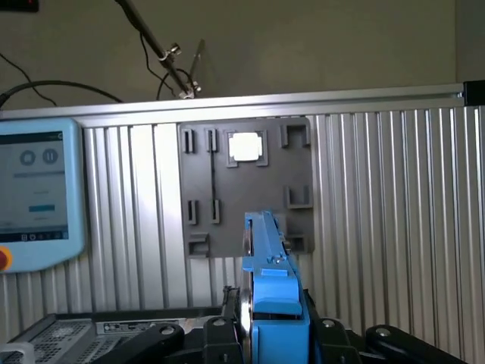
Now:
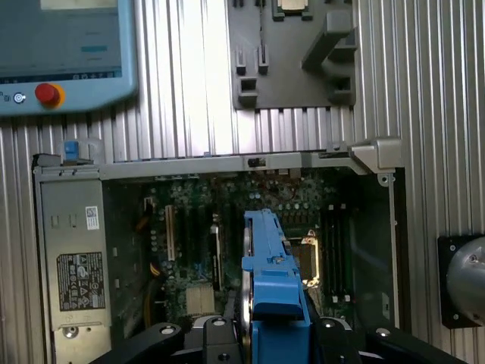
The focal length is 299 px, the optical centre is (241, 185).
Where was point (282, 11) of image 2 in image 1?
[234, 162]
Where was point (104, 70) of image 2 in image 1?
[52, 230]
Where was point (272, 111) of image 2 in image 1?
[227, 258]
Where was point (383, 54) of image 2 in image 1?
[345, 197]
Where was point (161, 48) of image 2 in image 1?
[112, 196]
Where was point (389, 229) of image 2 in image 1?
out of view
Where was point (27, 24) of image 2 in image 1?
out of view
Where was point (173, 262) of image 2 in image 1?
out of view
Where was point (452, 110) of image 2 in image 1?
[419, 254]
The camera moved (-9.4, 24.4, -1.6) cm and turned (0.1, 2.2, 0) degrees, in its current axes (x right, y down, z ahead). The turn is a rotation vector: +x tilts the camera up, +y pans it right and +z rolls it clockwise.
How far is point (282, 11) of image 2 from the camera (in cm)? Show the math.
Match in image 1: (234, 162)
Lens distortion: small
Without the rotation = (234, 162) rotated by (-0.1, -2.2, 0) degrees = (222, 162)
Shift in y = 162 − 11 = 151 px
Pixels from centre = 162 − 185 = -23 px
Depth = (focal length × move down − pixels from centre × move ahead) ÷ shift = (299 × 24.4 − (-23) × (-1.6)) ÷ 151 = (7295.6 − 36.8) ÷ 151 = 7258.8 ÷ 151 = 48.1 cm
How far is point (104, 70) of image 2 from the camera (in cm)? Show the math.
Match in image 1: (52, 230)
Lens distortion: small
Without the rotation = (52, 230) rotated by (-0.1, -2.2, 0) degrees = (35, 232)
Shift in y = 232 − 70 = 162 px
Pixels from centre = 232 − 185 = 47 px
Depth = (focal length × move down − pixels from centre × move ahead) ÷ shift = (299 × 24.4 − 47 × (-1.6)) ÷ 162 = (7295.6 − (-75.2)) ÷ 162 = 7370.8 ÷ 162 = 45.5 cm
